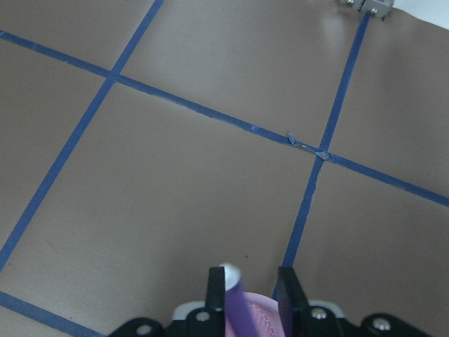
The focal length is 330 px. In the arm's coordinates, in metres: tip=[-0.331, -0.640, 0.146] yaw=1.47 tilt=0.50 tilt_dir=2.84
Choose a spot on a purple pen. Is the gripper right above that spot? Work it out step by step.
Purple pen: pixel (236, 302)
Where the gripper would land: (237, 290)
Offset right in the picture ≈ 0.000 m
Offset up in the picture ≈ -0.007 m
Picture right, in the arm's axes = (cos(yaw), sin(yaw)) = (cos(1.47), sin(1.47)) = (0.101, 0.995)
Picture up, in the arm's axes = (-sin(yaw), cos(yaw)) = (-0.995, 0.101)
Move = offset right × picture right + offset up × picture up = 0.000 × (0.101, 0.995) + (-0.007) × (-0.995, 0.101) = (0.007, -0.001) m
New position = tip + move = (-0.331, -0.640) + (0.007, -0.001) = (-0.324, -0.641) m
Distance to move = √(0.007² + (-0.001)²) = 0.007 m
Lined up (within 0.02 m)? 0.007 < 0.02, so yes
